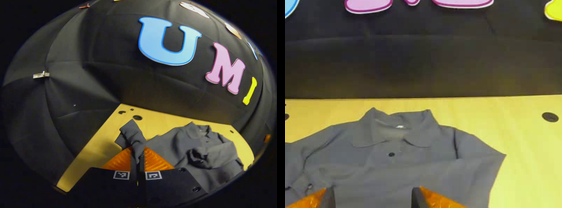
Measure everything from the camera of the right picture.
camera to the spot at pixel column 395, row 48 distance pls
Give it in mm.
Estimated at 578 mm.

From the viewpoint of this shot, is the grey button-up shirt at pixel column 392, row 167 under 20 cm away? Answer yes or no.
no

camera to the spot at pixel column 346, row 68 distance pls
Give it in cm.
About 62.1 cm from the camera.

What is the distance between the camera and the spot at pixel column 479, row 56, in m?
Maybe 0.605 m.

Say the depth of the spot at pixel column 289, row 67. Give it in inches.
Close to 23.7 in.

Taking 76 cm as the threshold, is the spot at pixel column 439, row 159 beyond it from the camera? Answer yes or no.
no

